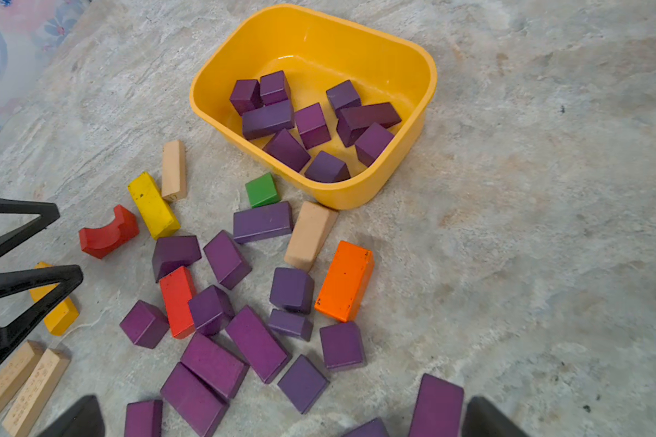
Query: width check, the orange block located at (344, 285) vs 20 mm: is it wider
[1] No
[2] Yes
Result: [2]
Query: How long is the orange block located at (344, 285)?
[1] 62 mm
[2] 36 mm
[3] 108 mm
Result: [1]
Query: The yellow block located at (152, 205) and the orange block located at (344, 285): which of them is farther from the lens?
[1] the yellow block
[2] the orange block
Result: [1]
